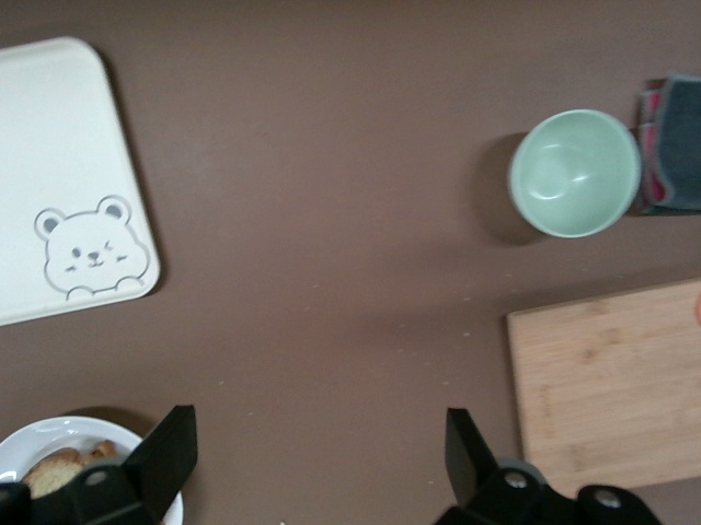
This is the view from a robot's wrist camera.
the plate at (44,436) depth value - 470 millimeters
the spot at pixel (432,178) to the plate at (44,436) straight line - 516 millimeters
depth of the spot at pixel (529,476) - 105 millimeters
